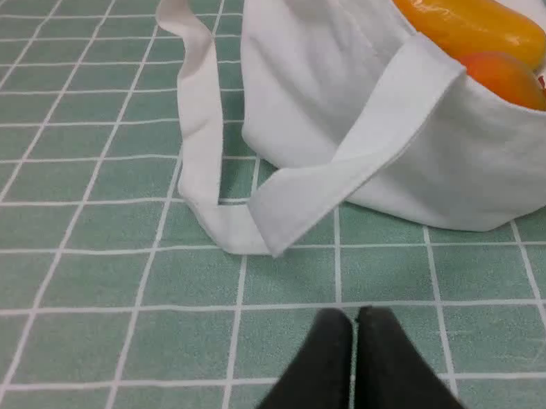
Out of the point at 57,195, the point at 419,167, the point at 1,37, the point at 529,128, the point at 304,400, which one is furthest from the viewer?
the point at 1,37

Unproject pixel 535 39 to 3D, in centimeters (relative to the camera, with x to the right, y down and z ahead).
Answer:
(14.5, -9.1, 33.3)

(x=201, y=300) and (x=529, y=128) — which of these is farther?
(x=201, y=300)

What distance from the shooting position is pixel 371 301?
289mm

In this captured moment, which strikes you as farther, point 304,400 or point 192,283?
point 192,283

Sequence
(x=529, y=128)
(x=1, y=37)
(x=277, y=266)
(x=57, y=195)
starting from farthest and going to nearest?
(x=1, y=37)
(x=57, y=195)
(x=277, y=266)
(x=529, y=128)

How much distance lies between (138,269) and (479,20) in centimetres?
22.3

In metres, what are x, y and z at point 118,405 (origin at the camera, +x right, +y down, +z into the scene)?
(-0.061, 0.081, 0.262)

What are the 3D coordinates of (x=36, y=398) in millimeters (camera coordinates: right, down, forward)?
(-95, 79, 268)

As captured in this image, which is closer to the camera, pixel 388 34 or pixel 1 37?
pixel 388 34

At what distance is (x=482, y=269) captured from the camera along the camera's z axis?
0.298m

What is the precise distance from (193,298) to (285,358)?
5.5 centimetres

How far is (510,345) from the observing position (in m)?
0.265

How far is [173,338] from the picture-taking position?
283 millimetres

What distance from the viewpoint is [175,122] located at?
40.6 centimetres

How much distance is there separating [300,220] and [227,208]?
0.112m

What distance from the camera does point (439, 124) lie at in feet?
0.826

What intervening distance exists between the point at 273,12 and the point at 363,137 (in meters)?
0.125

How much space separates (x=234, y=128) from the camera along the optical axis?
0.394m

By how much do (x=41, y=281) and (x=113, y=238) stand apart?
1.53 inches

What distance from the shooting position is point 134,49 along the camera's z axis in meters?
0.477

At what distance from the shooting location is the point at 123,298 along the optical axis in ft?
0.992

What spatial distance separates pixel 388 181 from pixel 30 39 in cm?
33.3
